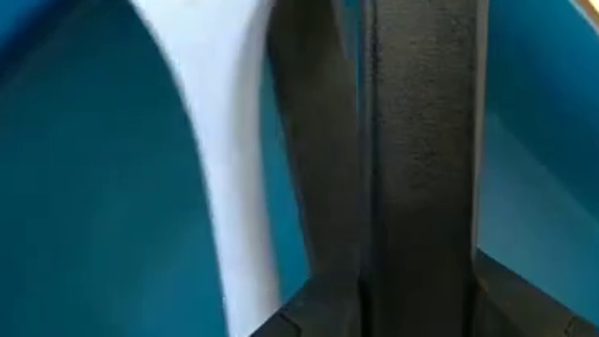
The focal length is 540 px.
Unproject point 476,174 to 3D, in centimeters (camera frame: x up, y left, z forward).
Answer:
(-0.1, -2.6, 7.8)

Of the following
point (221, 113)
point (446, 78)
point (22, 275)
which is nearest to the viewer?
point (446, 78)

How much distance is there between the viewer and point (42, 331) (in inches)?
6.67

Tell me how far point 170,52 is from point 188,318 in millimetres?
99

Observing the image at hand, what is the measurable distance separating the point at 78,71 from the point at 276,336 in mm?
126

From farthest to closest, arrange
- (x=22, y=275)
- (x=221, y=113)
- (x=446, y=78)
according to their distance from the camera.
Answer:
(x=22, y=275) → (x=221, y=113) → (x=446, y=78)

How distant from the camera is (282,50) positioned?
109mm

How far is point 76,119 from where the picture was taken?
0.167 meters

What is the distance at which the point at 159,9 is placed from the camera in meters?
0.101

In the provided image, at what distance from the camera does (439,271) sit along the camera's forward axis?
81 millimetres

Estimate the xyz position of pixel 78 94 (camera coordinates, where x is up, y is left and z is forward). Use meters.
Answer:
(0.022, 0.065, 0.167)

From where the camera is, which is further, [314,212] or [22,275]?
[22,275]

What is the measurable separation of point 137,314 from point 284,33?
10.7cm

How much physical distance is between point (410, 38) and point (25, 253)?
0.463 feet

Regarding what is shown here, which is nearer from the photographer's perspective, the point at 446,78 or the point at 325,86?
the point at 446,78

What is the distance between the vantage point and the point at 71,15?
6.46 inches

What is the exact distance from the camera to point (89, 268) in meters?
0.170

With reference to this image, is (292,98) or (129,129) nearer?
(292,98)

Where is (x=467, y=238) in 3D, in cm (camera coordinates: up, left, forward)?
(-1.1, -2.6, 8.0)

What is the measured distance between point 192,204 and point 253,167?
0.218 ft

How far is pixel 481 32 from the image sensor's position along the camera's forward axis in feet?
0.240

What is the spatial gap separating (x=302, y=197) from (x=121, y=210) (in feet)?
0.257

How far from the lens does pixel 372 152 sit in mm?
79
